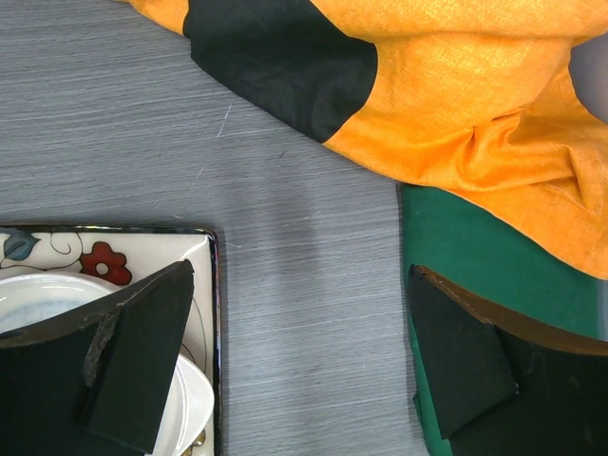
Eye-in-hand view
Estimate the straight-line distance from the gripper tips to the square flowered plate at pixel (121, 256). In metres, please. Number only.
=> 0.176
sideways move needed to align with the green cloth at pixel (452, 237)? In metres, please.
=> 0.113 to the right
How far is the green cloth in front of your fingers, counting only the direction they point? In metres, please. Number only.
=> 0.091
